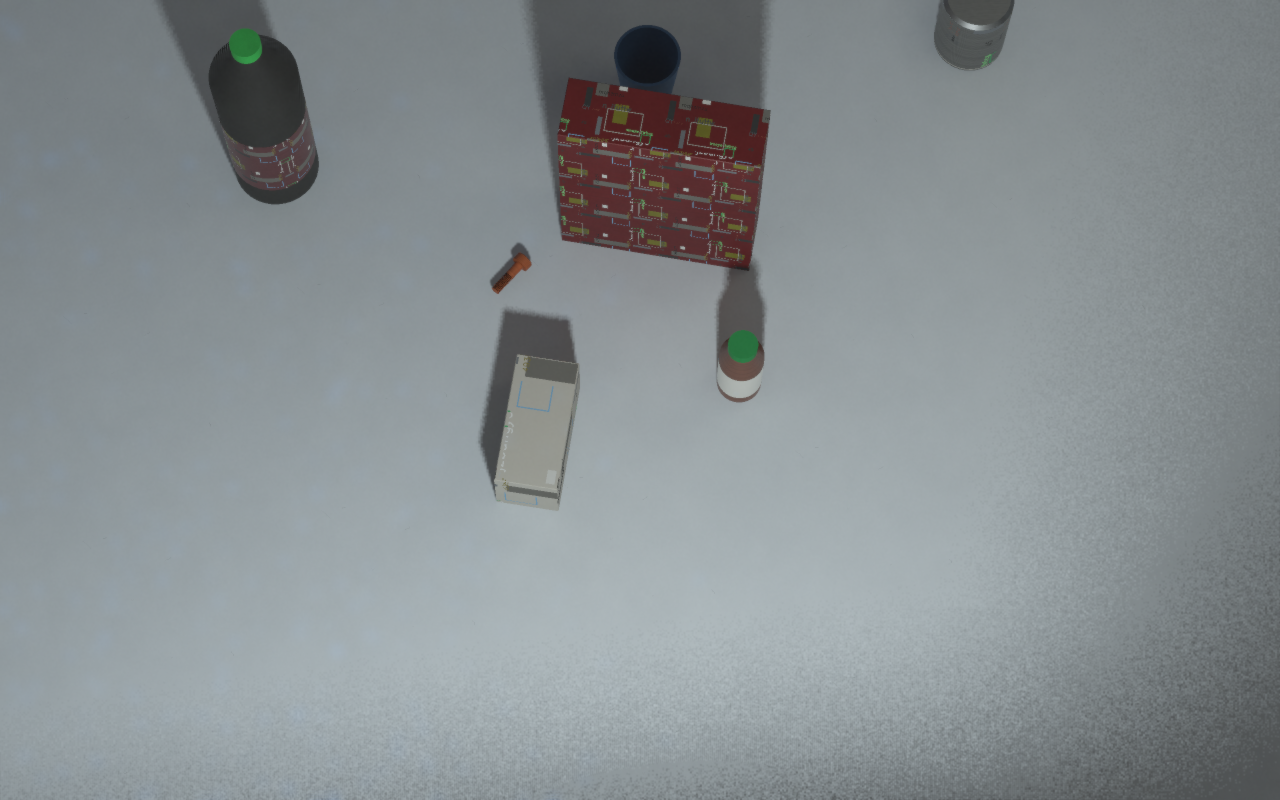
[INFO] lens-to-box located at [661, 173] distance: 3.2 meters
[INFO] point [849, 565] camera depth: 3.3 meters
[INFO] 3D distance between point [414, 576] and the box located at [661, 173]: 0.5 meters
